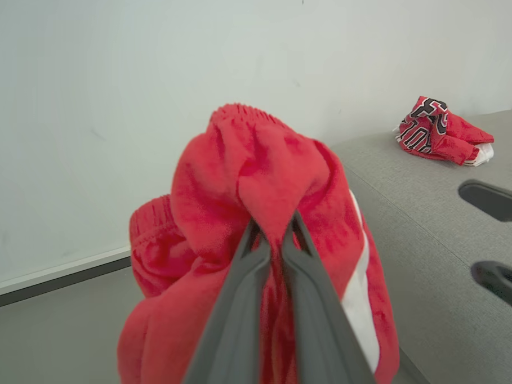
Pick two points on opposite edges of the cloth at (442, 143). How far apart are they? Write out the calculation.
Actual size: about 10.2 cm
Edges: (432, 158), (461, 118)
Size in pixels = sqrt((461 - 432)^2 + (158 - 118)^2) = 49 px
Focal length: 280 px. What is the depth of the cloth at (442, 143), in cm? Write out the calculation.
Depth = focal length * actual size / size in pixels = 280 * 10.2 / 49 = 58.3 cm
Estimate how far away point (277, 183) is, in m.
0.10
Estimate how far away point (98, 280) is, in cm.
67.6
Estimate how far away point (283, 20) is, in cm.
54.6
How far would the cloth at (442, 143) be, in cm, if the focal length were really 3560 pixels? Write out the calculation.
Depth = focal length * actual size / size in pixels = 3560 * 10.2 / 49 = 741.1 cm
